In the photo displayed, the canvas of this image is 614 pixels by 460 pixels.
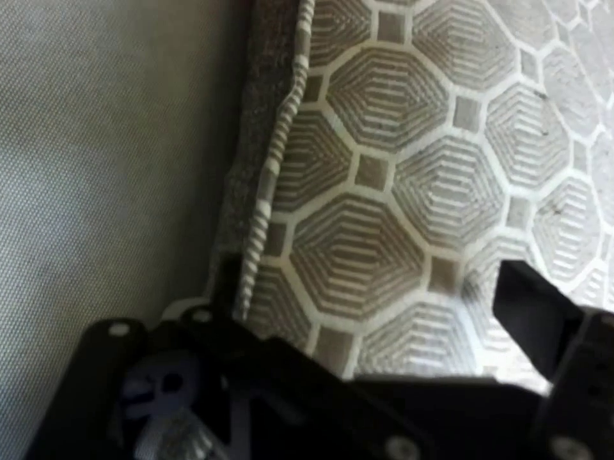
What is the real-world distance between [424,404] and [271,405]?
0.095 ft

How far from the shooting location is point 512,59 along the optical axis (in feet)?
0.648

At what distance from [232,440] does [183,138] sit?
0.174 meters

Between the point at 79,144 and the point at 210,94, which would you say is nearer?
the point at 79,144

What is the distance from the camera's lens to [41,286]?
0.180 meters

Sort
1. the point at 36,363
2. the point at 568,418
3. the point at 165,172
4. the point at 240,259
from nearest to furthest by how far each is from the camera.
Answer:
the point at 568,418 < the point at 240,259 < the point at 36,363 < the point at 165,172

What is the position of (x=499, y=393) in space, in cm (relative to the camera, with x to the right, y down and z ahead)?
(3.8, 3.2, 9.5)

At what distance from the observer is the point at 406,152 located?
17.0 centimetres

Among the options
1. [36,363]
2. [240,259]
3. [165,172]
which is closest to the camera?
[240,259]

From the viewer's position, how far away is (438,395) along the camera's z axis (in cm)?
9.3

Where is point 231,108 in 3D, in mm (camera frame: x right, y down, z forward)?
(-44, -70, 268)

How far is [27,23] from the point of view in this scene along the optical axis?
18.7cm

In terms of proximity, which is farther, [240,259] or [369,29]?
[369,29]

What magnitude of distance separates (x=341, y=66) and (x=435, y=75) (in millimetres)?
36

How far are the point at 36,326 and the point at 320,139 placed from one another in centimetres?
13.2

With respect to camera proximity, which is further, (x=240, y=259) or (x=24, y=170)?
(x=24, y=170)

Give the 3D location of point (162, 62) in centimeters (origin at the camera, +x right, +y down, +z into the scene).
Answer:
(-7.4, -8.5, 23.5)

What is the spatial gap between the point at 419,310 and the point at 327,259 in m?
0.035

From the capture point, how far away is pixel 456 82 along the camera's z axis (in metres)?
0.182

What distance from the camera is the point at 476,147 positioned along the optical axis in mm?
180

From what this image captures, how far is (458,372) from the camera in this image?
0.532ft

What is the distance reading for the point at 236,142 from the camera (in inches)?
10.53

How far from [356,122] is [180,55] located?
126 mm
